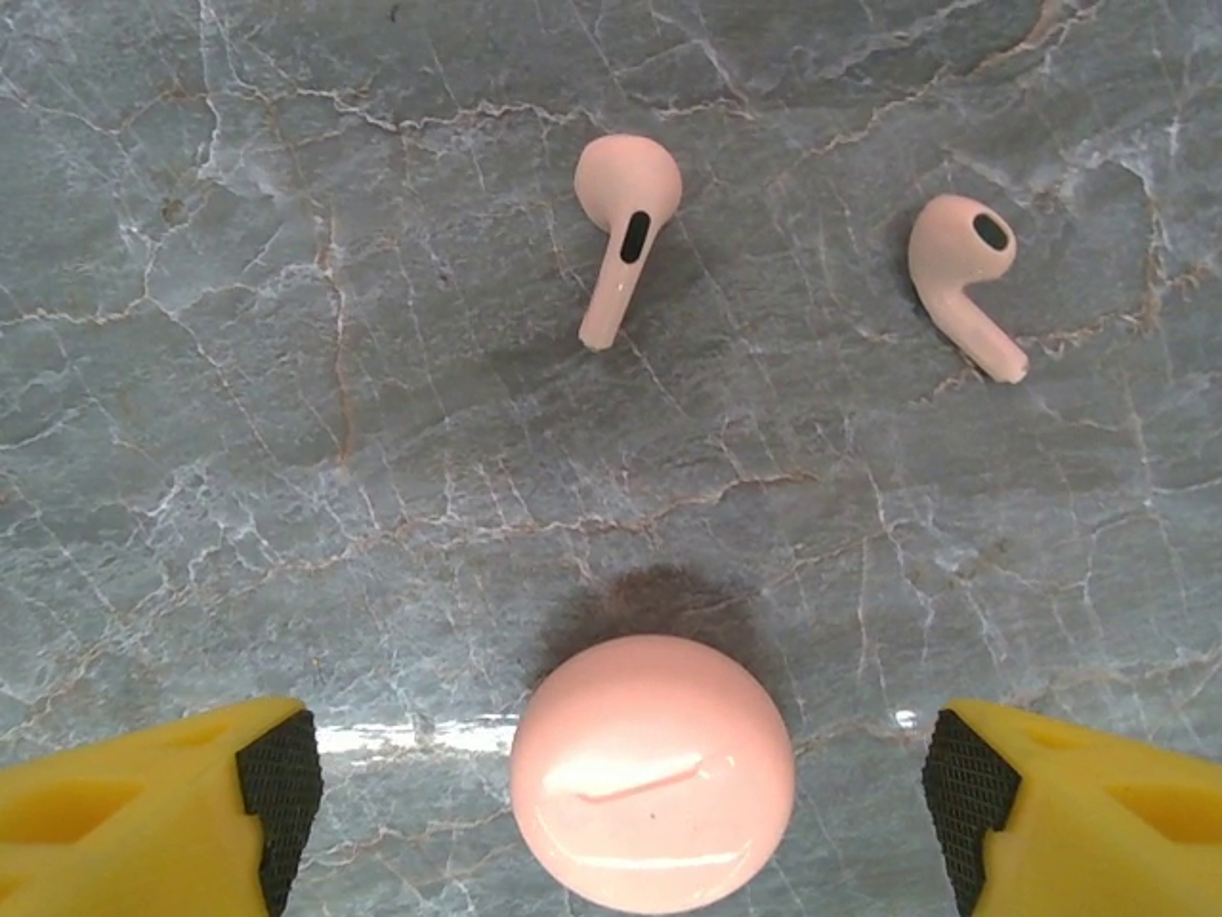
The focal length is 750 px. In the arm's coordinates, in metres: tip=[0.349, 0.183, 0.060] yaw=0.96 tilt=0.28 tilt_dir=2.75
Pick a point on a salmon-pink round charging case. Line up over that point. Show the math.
Salmon-pink round charging case: pixel (652, 763)
Where the gripper would land: (633, 617)
Offset right in the image ~ 0.004 m
Offset up in the image ~ -0.019 m
Image right, in the arm's axes = (cos(yaw), sin(yaw)) = (cos(0.96), sin(0.96)) = (0.574, 0.819)
Image up, in the arm's axes = (-sin(yaw), cos(yaw)) = (-0.819, 0.574)
Move = offset right * image right + offset up * image up = 0.004 * (0.574, 0.819) + (-0.019) * (-0.819, 0.574) = (0.018, -0.008) m
Target = tip + move = (0.349, 0.183) + (0.018, -0.008) = (0.367, 0.175) m
Length of the move = sqrt(0.018**2 + (-0.008)**2) = 0.01970 m
Lined up before moving (within 0.02 m)? 0.01970 < 0.02, so yes
